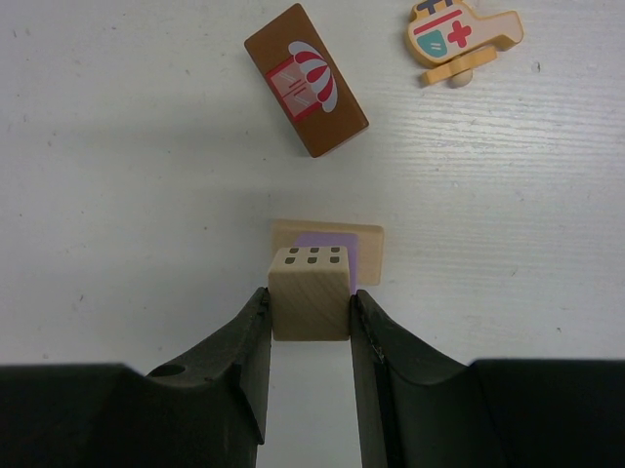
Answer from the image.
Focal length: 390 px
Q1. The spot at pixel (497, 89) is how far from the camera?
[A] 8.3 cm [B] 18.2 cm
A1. B

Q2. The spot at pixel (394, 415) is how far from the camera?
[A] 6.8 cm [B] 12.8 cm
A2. A

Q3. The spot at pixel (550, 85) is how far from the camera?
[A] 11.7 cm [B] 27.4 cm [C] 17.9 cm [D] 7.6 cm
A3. C

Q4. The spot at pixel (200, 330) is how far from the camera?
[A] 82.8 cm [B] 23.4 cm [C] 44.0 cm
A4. B

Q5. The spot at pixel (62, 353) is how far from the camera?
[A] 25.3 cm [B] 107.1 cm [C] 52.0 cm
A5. A

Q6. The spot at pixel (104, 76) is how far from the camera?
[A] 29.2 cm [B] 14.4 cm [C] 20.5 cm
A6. C

